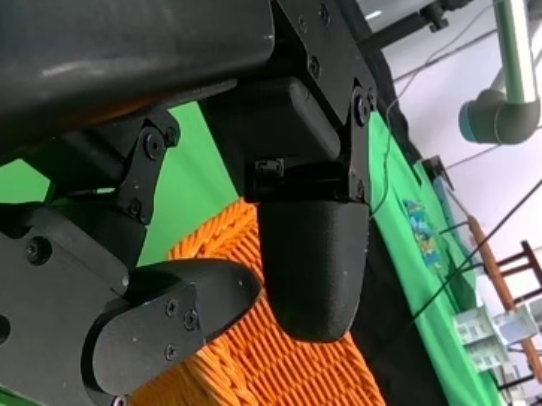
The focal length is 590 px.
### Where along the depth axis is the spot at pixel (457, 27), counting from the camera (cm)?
180.4 centimetres.

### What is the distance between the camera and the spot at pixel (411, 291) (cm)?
91.8 centimetres.

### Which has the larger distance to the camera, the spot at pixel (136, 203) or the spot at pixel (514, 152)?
The spot at pixel (514, 152).

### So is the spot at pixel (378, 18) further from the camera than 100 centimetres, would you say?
Yes.

